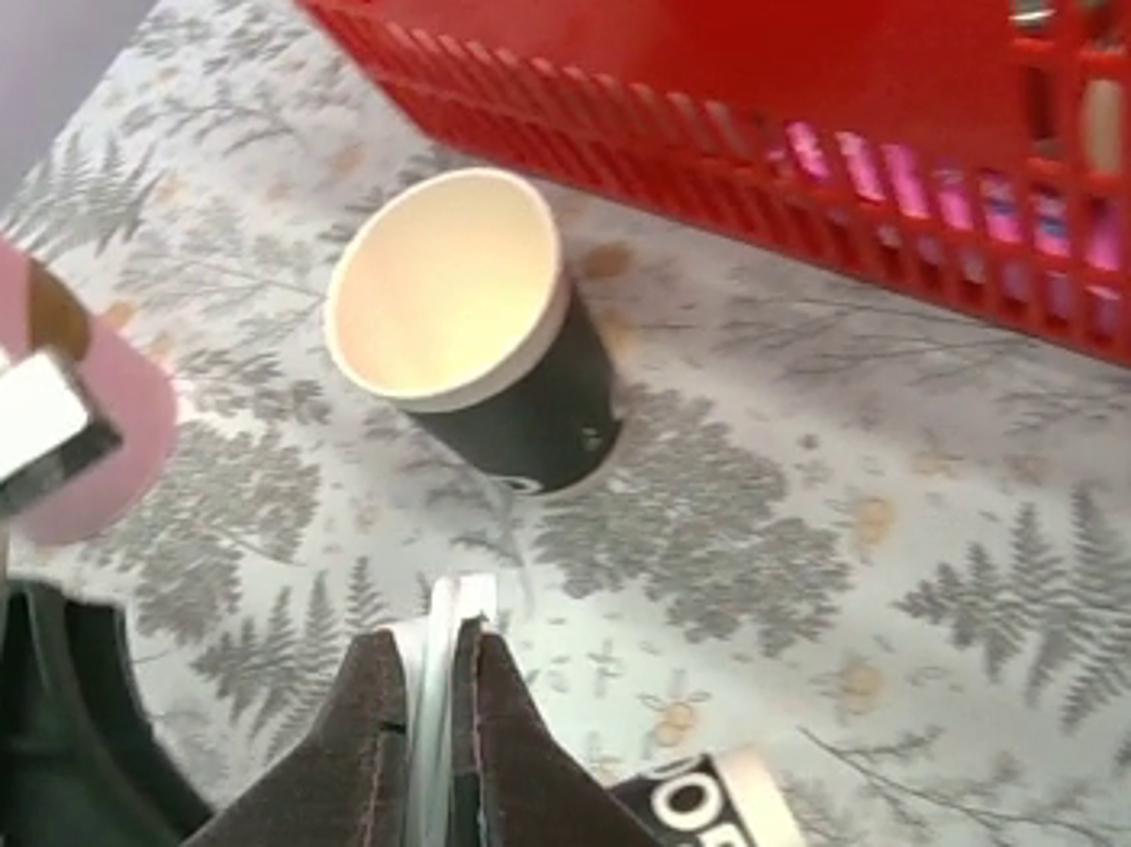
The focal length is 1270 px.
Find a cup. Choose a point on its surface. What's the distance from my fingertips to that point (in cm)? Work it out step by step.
Where the fingertips would meet: at (437, 667), depth ≈ 14.9 cm
Cup: at (459, 320), depth ≈ 46.0 cm
Forward = object depth - fingertip depth = 46.0 - 14.9 = 31.1 cm
Right of the fingertips ≈ 0.5 cm
Down from the fingertips ≈ -8.6 cm
Distance = √(forward² + right² + down²) = √(31.1² + 0.5² + (-8.6)²) = 32.3 cm
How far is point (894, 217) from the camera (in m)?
0.399
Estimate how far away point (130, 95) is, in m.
0.752
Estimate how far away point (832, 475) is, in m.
0.444
